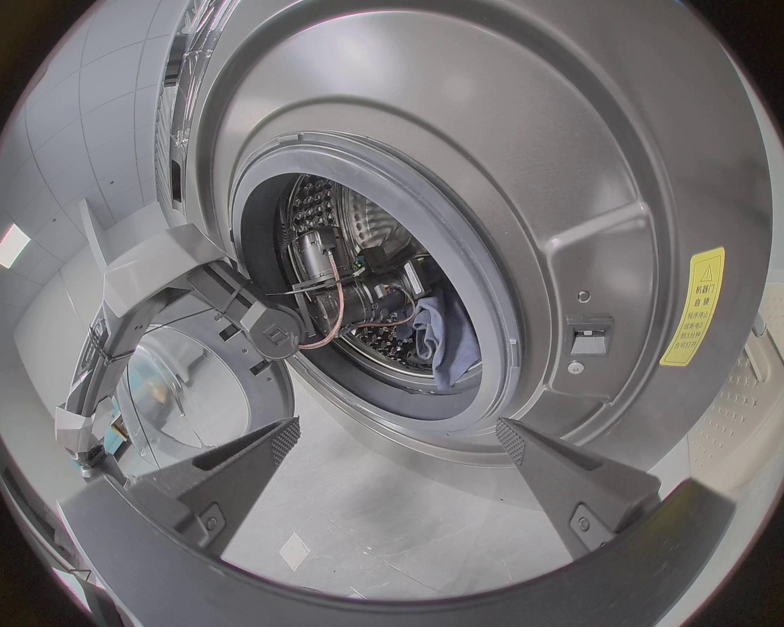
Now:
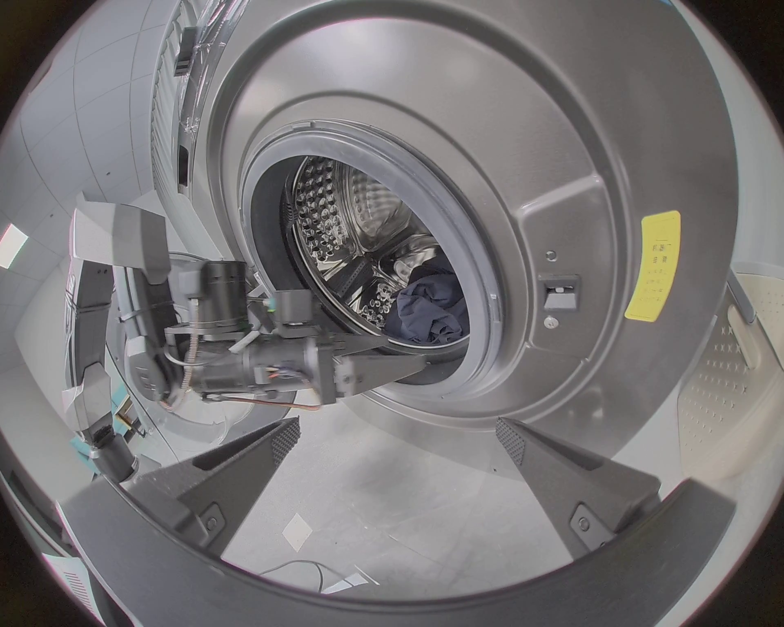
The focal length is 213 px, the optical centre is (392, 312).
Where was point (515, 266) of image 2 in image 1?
[539, 306]
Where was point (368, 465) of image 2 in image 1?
[368, 492]
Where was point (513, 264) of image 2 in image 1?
[536, 303]
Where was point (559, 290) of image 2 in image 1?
[587, 333]
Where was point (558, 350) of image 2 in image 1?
[579, 394]
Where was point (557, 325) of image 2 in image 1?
[582, 370]
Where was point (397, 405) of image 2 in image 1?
[399, 436]
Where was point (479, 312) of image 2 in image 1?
[494, 353]
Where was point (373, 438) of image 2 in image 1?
[373, 463]
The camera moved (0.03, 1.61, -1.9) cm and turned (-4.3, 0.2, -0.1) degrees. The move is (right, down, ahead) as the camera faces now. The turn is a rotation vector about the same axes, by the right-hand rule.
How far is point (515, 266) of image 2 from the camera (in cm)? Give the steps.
In image 1: (539, 306)
Lens distortion: too large to triangulate
Depth ≈ 10.6 cm
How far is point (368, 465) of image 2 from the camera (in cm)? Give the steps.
In image 1: (368, 492)
Lens distortion: too large to triangulate
Depth ≈ 51.4 cm
